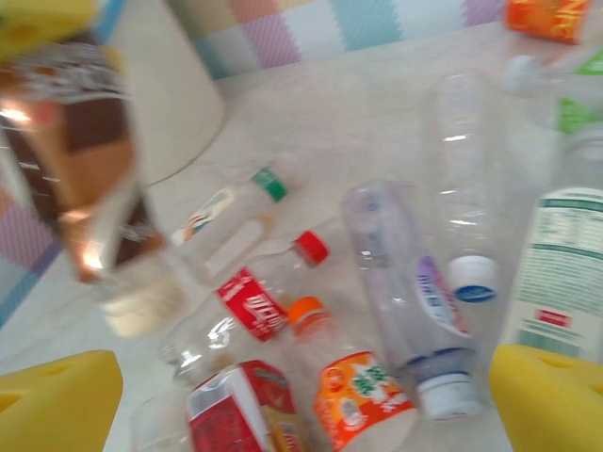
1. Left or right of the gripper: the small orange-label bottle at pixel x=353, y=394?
right
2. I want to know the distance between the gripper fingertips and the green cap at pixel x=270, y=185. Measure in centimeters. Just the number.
30.3
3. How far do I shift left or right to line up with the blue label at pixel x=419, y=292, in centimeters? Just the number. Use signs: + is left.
-7.5
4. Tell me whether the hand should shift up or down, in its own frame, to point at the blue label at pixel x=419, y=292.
down
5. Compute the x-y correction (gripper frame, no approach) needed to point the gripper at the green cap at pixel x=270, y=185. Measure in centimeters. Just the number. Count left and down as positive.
(3.0, 5.8)
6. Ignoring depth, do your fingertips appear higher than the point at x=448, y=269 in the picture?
no
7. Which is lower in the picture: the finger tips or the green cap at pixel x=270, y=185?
the finger tips
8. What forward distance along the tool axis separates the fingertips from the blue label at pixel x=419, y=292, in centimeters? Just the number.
12.4
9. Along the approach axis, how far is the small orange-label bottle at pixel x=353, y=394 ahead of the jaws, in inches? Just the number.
3.1
